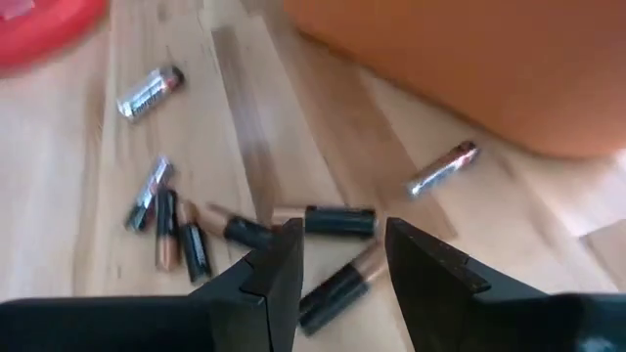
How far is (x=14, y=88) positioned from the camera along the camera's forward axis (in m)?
0.254

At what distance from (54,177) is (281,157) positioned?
14.6cm

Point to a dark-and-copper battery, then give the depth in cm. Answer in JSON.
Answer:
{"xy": [336, 284], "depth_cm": 13.2}

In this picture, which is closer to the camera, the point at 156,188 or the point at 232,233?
the point at 232,233

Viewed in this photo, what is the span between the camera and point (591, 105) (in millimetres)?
116

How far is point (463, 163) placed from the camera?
6.19 inches

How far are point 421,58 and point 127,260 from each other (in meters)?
0.179

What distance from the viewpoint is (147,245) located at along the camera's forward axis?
16.1cm

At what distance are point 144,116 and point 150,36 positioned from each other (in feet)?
0.324

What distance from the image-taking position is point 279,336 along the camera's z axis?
0.069 metres

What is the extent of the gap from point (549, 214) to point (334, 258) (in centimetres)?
9.8

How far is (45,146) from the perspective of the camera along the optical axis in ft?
0.696

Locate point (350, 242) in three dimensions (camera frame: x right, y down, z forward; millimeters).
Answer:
(14, 30, 146)

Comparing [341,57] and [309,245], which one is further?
[341,57]

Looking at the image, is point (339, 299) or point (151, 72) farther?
point (151, 72)

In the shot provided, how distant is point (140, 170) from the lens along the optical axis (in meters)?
0.189

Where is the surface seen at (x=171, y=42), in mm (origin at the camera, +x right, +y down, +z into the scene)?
(-122, -111, 259)

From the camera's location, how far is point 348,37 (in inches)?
7.51
